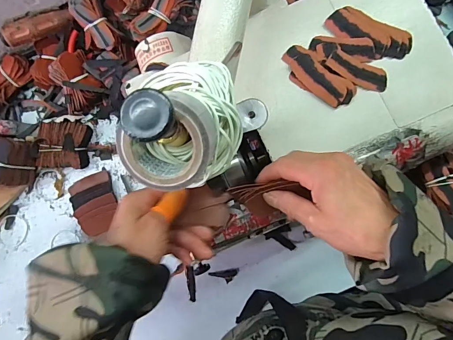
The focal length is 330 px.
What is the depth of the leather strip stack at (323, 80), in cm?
35.5
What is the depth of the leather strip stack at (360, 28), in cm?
35.7
